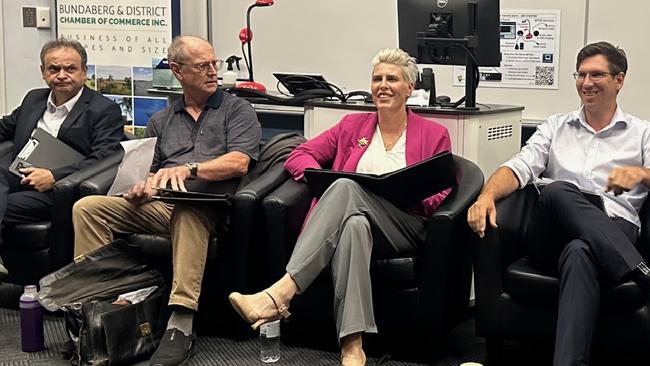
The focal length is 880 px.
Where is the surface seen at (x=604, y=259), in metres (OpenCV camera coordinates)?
(0.90, 0.25, 2.82)

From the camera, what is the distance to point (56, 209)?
353cm

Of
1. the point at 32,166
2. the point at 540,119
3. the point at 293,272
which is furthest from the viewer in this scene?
the point at 540,119

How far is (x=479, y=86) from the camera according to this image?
4785 millimetres

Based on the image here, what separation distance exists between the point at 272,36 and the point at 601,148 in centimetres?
252

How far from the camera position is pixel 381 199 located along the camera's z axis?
10.4 feet

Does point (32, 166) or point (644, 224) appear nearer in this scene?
point (644, 224)

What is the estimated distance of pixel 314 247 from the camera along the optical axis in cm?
306

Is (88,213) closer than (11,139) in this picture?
Yes

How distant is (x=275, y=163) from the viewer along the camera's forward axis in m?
3.62

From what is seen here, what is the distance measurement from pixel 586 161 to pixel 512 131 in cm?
65

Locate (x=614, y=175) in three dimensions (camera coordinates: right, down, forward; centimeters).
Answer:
(98, -3, 297)

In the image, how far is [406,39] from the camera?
390cm

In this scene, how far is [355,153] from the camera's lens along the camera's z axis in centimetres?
347

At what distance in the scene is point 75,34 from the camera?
5477mm

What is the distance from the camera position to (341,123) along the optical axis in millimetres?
3572

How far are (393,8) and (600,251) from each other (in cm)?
247

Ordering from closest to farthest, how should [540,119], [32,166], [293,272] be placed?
[293,272], [32,166], [540,119]

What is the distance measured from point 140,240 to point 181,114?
589 millimetres

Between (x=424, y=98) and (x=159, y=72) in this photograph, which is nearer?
(x=424, y=98)

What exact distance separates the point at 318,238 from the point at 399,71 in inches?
30.8

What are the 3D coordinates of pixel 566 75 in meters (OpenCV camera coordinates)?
(1.26, -0.56, 4.56)

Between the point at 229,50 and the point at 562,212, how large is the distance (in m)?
2.96
